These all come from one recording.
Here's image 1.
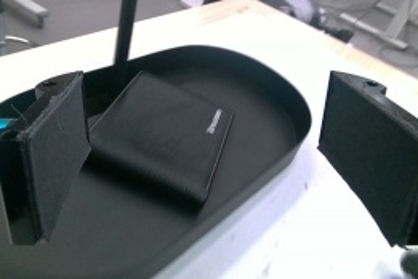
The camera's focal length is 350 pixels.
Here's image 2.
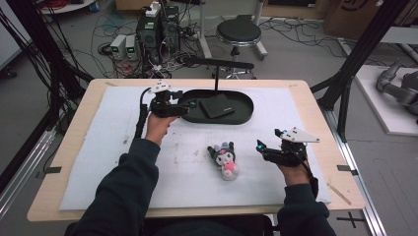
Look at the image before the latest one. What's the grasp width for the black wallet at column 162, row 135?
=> 9.5 centimeters.
